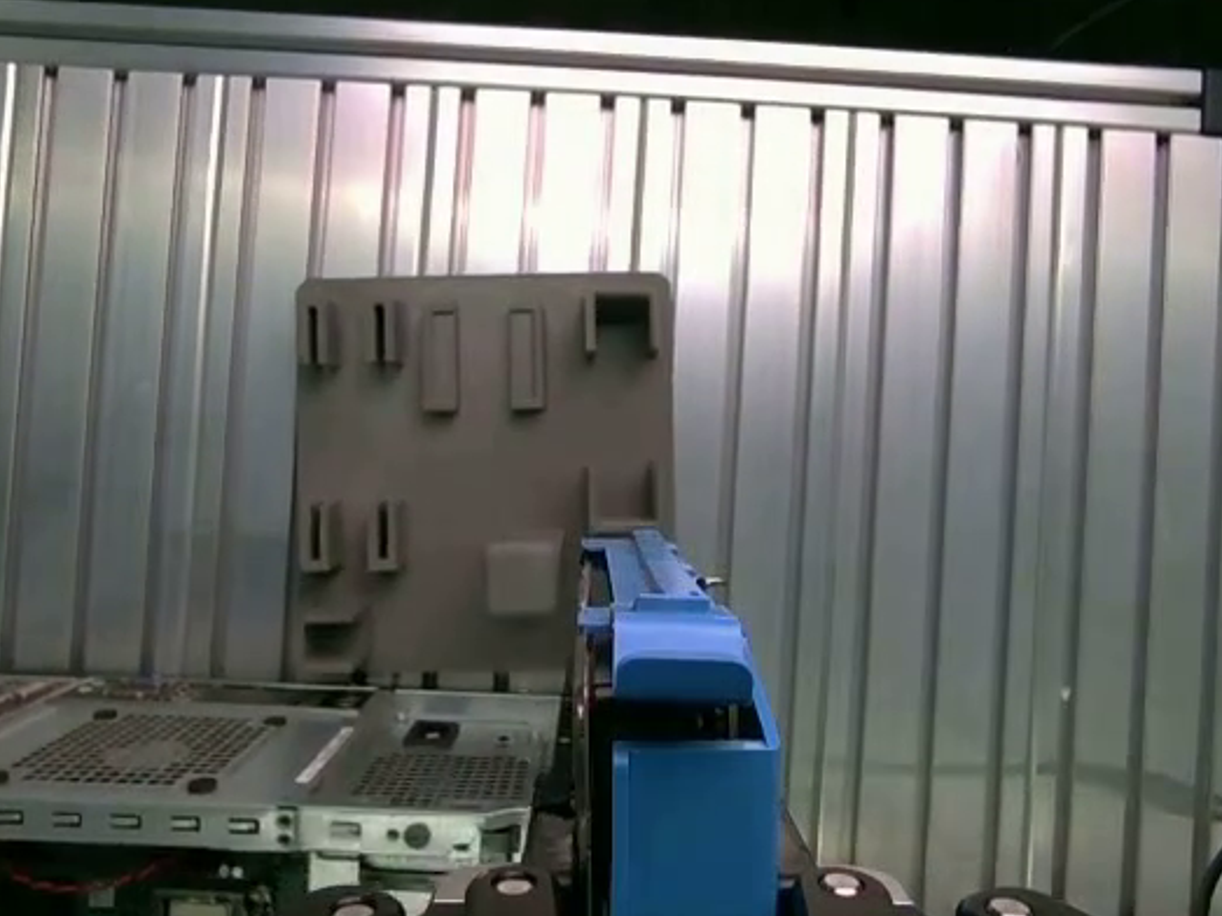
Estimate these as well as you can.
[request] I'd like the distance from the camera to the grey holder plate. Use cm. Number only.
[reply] 50.8
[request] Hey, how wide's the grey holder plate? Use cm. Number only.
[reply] 20.5
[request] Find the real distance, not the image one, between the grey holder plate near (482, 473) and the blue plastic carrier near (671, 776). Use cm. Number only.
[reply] 40.5
